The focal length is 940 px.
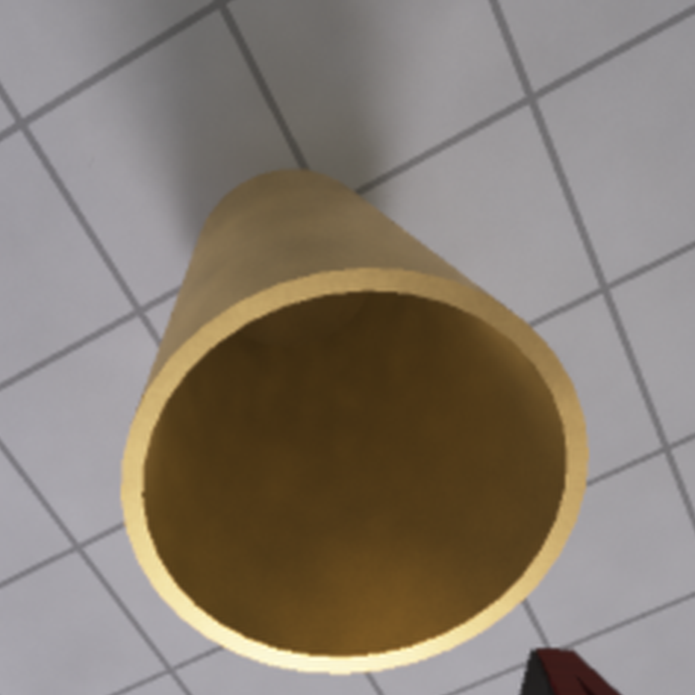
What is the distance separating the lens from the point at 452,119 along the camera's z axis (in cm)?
23.0

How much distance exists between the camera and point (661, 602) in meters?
0.294

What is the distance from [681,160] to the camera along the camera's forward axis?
24.2 centimetres

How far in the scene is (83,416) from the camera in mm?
244

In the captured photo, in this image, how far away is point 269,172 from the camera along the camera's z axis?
0.745 feet

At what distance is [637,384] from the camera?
264 mm

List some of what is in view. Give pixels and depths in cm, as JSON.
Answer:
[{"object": "cup", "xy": [346, 440], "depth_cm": 20.1}]
